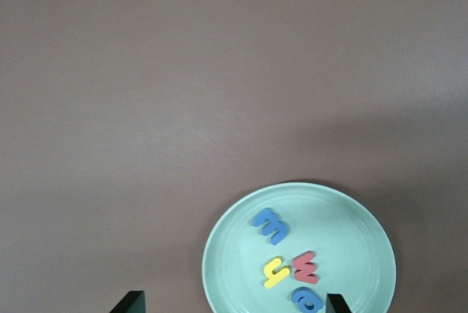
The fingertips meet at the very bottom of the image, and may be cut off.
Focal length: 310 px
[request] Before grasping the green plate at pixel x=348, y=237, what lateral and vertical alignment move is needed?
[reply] Just 10.8 centimeters to the right and 0.1 centimeters up.
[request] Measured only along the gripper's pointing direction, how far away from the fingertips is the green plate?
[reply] Roughly 16.1 centimeters ahead of the tips.
